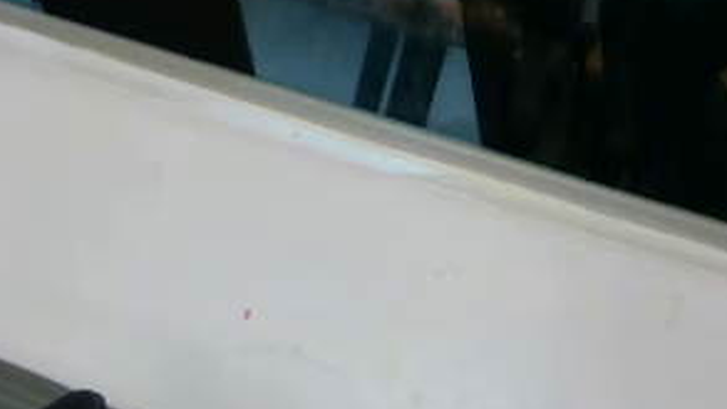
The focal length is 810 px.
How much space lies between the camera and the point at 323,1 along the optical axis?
67.5 cm

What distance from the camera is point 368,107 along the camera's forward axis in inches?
27.66

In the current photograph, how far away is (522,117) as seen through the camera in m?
0.674

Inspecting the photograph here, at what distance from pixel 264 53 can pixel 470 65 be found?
18.0cm

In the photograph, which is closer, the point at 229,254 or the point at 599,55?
the point at 599,55

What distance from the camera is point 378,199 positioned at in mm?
692

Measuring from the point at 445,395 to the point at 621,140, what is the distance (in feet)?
0.933

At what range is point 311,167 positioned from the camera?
2.279ft

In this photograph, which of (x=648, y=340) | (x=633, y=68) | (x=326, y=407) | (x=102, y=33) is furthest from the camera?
(x=326, y=407)

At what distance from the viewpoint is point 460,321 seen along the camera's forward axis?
0.719m

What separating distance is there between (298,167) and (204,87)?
0.345 ft

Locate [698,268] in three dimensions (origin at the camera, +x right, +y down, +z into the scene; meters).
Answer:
(0.276, 0.053, 0.645)

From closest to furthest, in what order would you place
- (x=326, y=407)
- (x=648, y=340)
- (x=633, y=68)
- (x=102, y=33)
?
(x=633, y=68) < (x=648, y=340) < (x=102, y=33) < (x=326, y=407)

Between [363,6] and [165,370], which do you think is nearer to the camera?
[363,6]

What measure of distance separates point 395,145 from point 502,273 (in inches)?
5.65

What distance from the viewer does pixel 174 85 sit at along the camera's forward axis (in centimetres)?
69.7

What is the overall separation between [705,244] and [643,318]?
83mm

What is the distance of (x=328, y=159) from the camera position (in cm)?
68.9

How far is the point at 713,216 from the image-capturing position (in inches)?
26.27

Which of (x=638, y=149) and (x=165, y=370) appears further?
(x=165, y=370)

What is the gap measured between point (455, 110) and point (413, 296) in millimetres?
169

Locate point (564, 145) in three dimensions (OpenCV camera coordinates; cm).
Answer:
(17.2, -5.1, 67.5)

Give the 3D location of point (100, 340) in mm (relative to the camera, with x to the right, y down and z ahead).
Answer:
(-255, 132, 821)
